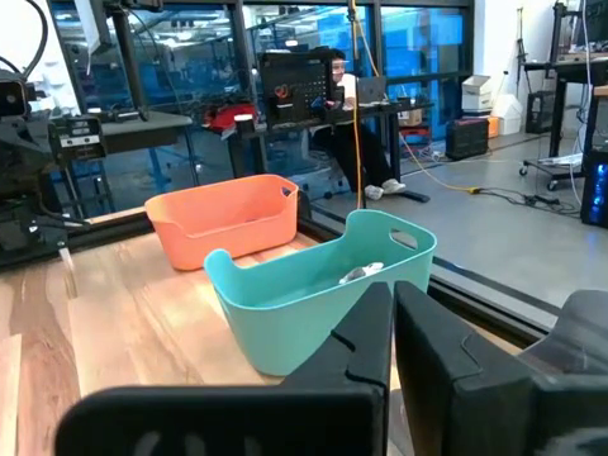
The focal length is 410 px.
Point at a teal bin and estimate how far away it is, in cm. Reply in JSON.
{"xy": [279, 337], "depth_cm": 32.1}
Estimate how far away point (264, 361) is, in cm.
33.9
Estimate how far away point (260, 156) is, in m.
3.70
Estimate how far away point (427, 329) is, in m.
0.08
